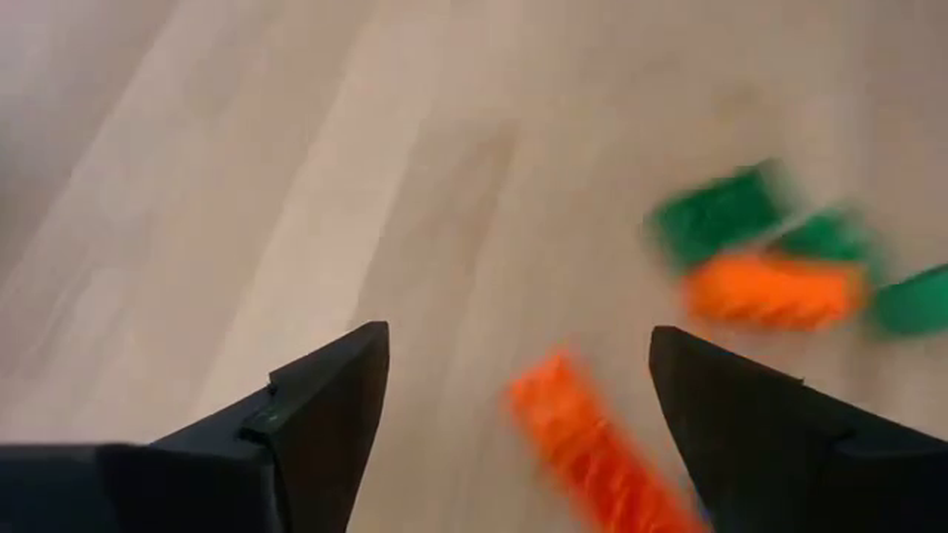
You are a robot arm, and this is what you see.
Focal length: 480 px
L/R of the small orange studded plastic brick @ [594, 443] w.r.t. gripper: Right.
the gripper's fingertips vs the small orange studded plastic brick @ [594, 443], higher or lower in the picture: Higher.
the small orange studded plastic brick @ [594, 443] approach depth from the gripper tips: 0.057m.
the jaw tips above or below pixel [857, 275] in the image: Below.
